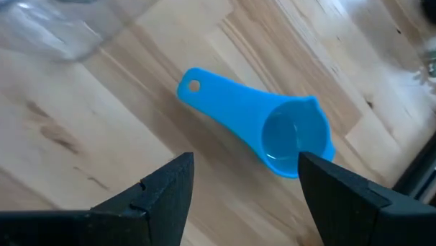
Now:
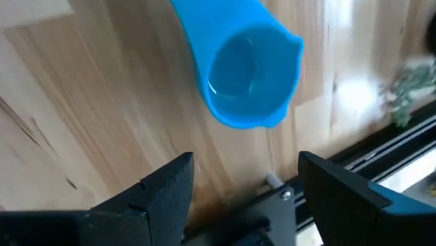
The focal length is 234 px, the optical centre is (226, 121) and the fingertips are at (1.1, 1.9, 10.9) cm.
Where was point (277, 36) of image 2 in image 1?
[295, 103]
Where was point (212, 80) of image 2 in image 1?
[269, 151]
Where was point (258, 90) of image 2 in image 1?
[304, 142]
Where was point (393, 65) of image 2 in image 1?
[415, 56]
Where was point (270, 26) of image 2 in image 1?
[287, 101]
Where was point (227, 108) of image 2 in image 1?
[288, 165]
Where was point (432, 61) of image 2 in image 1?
out of view
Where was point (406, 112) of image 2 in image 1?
out of view
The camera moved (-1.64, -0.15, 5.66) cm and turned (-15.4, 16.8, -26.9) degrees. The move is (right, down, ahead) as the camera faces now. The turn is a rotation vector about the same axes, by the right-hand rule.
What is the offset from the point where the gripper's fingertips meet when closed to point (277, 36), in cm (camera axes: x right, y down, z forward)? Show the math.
In image 1: (295, 103)
Lens distortion: small
Without the rotation = (295, 103) rotated by (15.4, -16.8, 26.9) degrees = (243, 59)
Parallax in x = 243 - 277 = -34 px
Pixels from centre = 243 - 226 = 17 px
Depth = (focal length * move right - pixels from centre * move ahead) / parallax = (234 * (-1.64) - 17 * 5.66) / (-34) = (-383.76 - 96.22) / (-34) = -479.98 / (-34) = 14.1 cm
Right of the camera = (x - centre x) * depth / focal length = (277 - 226) * 14.1 / 234 = 3.1 cm
Down from the camera = (y - centre y) * depth / focal length = (36 - 121) * 14.1 / 234 = -5.1 cm
From the fingertips = (right, down, depth) - fingertips = (3.1, -5.1, 14.1) - (1.1, 1.9, 10.9) = (2.0, -7.0, 3.2) cm
Between the fingers? no
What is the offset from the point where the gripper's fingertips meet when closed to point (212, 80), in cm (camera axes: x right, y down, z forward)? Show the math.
In image 1: (269, 151)
Lens distortion: small
Without the rotation = (269, 151) rotated by (15.4, -16.8, 26.9) degrees = (198, 90)
Parallax in x = 198 - 212 = -14 px
Pixels from centre = 198 - 226 = -28 px
Depth = (focal length * move right - pixels from centre * move ahead) / parallax = (234 * (-1.64) - (-28) * 5.66) / (-14) = (-383.76 - (-158.48)) / (-14) = -225.28 / (-14) = 16.1 cm
Right of the camera = (x - centre x) * depth / focal length = (212 - 226) * 16.1 / 234 = -1.0 cm
Down from the camera = (y - centre y) * depth / focal length = (80 - 121) * 16.1 / 234 = -2.8 cm
From the fingertips = (right, down, depth) - fingertips = (-1.0, -2.8, 16.1) - (1.1, 1.9, 10.9) = (-2.1, -4.7, 5.2) cm
Between the fingers? no
